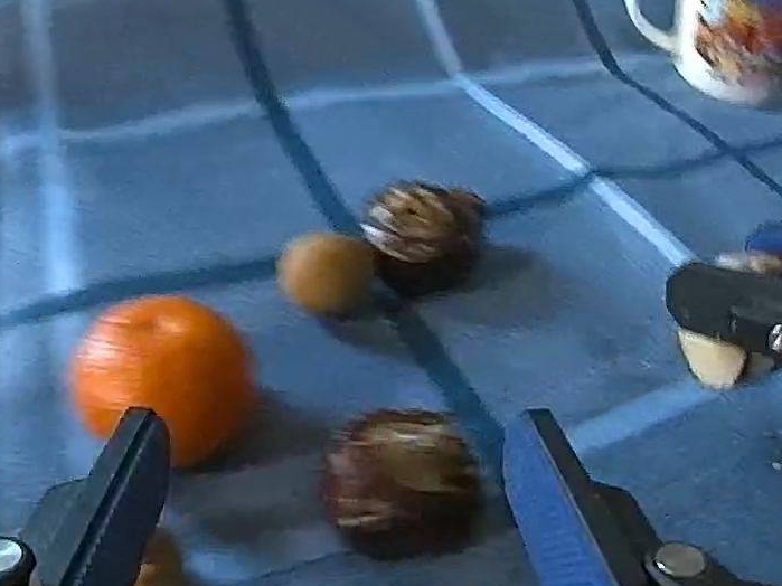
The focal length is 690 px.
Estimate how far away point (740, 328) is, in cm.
13.3
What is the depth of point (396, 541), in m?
0.153
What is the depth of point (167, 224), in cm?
25.1
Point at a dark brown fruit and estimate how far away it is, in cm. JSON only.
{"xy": [401, 482], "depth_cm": 14.5}
